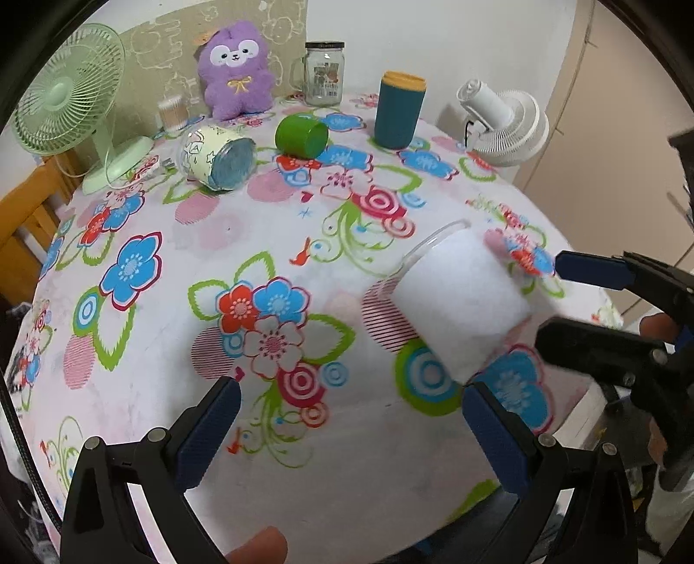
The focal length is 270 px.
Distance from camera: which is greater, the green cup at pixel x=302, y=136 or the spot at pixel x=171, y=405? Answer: The green cup at pixel x=302, y=136.
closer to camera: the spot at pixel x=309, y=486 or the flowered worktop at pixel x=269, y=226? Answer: The spot at pixel x=309, y=486.
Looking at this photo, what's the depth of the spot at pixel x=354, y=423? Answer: 14.7 centimetres.
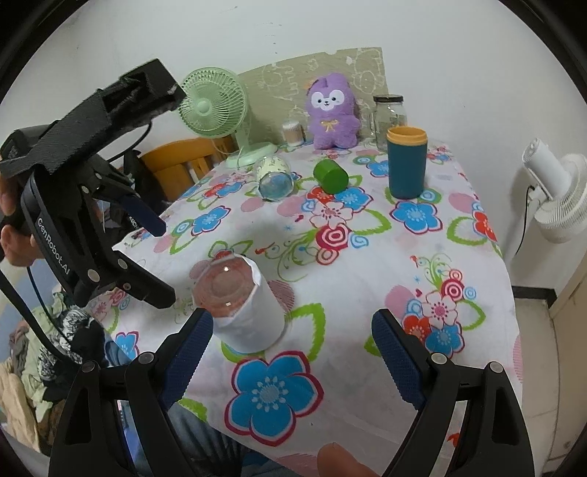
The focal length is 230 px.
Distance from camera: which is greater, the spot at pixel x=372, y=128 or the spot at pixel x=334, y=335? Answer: The spot at pixel x=372, y=128.
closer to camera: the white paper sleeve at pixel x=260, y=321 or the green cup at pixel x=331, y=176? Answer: The white paper sleeve.
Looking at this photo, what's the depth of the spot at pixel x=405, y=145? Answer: 25.8 centimetres.
